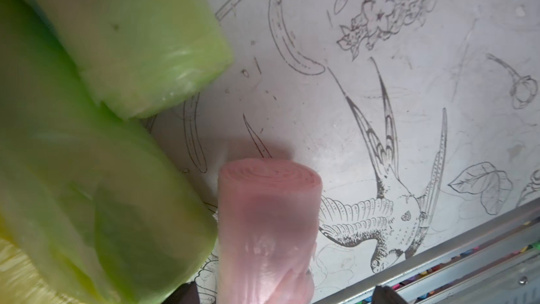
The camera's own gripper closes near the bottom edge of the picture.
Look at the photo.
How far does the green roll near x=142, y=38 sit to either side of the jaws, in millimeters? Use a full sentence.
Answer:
I need to move sideways to line up with the green roll near x=142, y=38, and the move is 45 millimeters left.
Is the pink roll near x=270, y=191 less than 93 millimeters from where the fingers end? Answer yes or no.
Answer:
Yes
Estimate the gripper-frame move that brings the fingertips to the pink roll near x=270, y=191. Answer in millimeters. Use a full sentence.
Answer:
The hand-frame displacement from the fingertips to the pink roll near x=270, y=191 is 8 millimeters left, 39 millimeters up and 19 millimeters forward.
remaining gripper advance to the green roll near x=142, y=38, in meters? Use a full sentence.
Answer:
Measured along the approach axis, the fingertips are short of the green roll near x=142, y=38 by 0.015 meters.
